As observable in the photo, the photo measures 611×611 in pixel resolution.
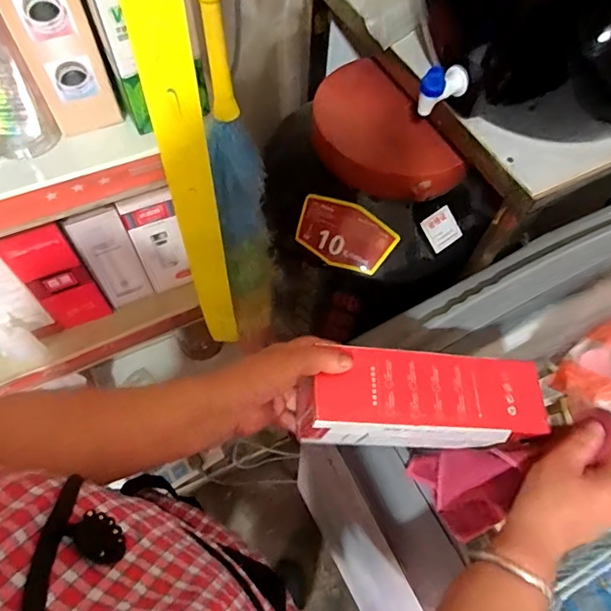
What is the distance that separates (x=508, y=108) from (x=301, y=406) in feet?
1.278

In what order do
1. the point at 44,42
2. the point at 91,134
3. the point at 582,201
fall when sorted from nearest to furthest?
the point at 44,42 → the point at 91,134 → the point at 582,201

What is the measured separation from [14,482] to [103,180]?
31.9 centimetres

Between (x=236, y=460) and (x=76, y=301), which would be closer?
(x=76, y=301)

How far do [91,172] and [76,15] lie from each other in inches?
4.87

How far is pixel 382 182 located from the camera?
2.138ft

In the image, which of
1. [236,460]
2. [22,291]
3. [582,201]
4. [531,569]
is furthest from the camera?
[236,460]

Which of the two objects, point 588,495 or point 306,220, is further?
point 306,220

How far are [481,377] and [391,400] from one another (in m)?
0.089

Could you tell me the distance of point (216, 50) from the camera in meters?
0.368

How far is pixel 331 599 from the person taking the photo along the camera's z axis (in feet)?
3.712

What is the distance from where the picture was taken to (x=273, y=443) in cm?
118.6

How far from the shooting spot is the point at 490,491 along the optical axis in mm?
428

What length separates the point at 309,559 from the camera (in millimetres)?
1081

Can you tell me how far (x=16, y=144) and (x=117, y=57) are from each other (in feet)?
0.450

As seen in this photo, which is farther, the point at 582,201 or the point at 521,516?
the point at 582,201

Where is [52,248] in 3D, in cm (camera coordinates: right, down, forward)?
(-30.3, -6.6, 57.9)

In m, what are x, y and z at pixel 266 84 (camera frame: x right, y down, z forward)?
(-0.070, -0.390, 0.886)

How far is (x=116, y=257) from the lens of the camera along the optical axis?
0.649 meters

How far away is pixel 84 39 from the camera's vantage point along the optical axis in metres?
0.431

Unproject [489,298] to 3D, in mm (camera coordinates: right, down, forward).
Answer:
(203, -6, 528)

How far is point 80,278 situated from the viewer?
0.643m

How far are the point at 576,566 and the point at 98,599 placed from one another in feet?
1.858
